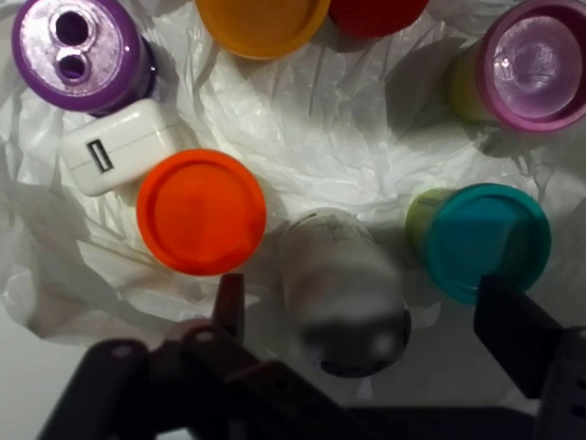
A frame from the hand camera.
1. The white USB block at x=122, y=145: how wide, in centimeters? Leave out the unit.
3
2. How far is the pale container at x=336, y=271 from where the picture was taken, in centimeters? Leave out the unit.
17
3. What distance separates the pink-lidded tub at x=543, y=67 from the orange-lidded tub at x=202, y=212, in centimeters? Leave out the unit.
15
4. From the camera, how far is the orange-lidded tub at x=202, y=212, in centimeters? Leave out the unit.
19
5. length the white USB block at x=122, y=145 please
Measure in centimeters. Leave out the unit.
5
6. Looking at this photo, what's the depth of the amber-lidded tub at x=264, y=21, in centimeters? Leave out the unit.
18
